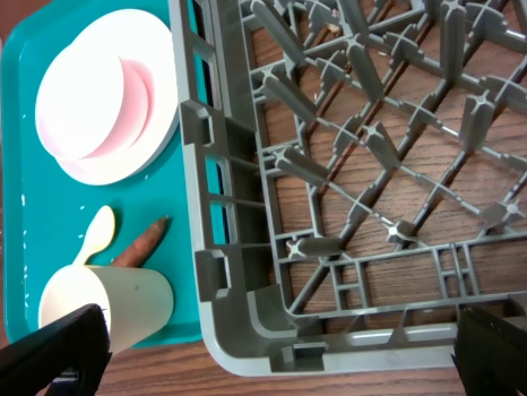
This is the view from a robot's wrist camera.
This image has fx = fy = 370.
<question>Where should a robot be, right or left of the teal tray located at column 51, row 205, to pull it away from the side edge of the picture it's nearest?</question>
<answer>Right.</answer>
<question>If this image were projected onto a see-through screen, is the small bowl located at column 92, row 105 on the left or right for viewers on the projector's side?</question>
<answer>Left.</answer>
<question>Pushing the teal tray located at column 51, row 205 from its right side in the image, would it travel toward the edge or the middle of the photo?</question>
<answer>The edge.</answer>
